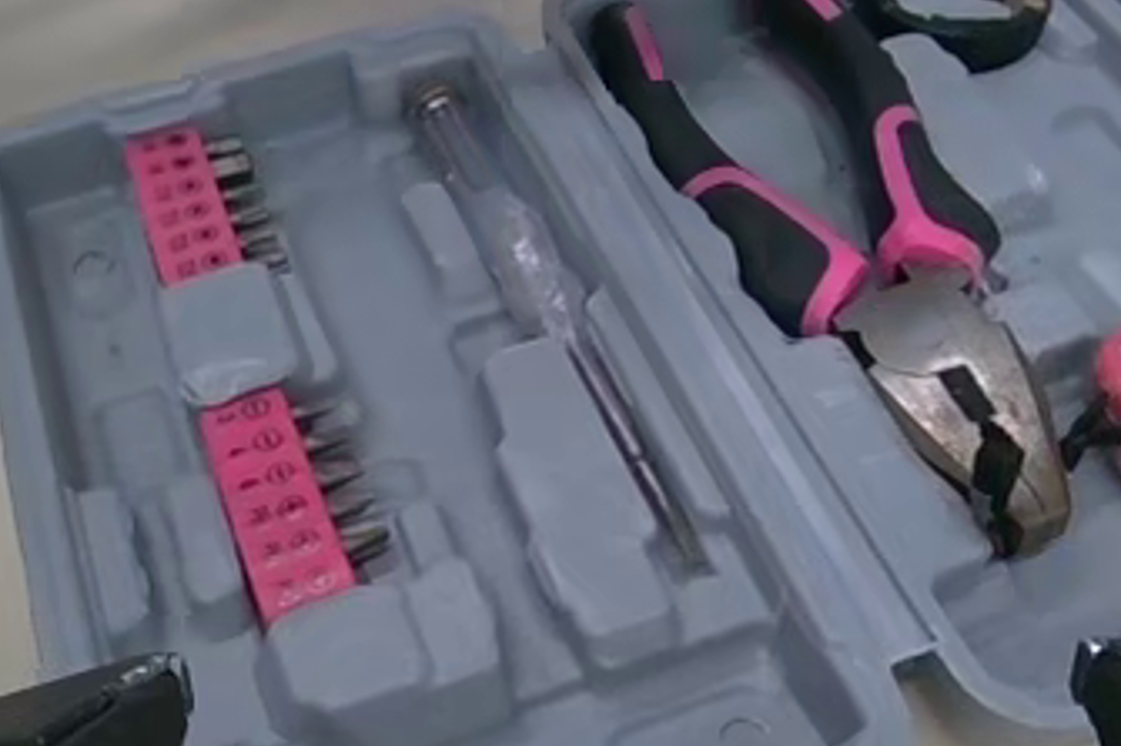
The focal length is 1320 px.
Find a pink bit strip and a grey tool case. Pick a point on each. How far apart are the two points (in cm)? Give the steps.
Pink bit strip: pixel (276, 503), depth ~ 21.8 cm
Grey tool case: pixel (543, 737), depth ~ 20.1 cm
Offset across the image ~ 5.7 cm
Depth offset = 21.8 - 20.1 = 1.7 cm
Total distance = sqrt(offset across the image**2 + depth offset**2) = sqrt(5.7**2 + 1.7**2) = 5.9 cm
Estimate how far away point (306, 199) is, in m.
0.272
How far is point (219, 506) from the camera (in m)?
0.221
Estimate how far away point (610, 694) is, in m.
0.204
